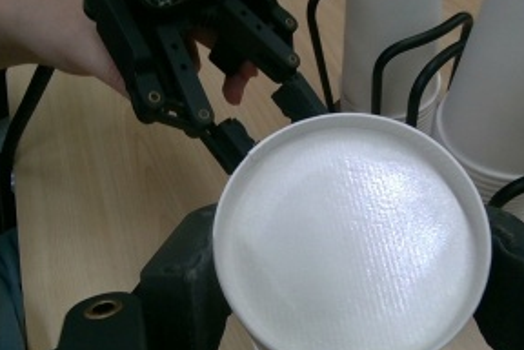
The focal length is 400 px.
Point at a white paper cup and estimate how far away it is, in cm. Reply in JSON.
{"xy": [353, 239], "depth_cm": 7.9}
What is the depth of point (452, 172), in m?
0.083
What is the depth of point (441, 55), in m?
0.210
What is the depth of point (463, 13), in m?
0.229
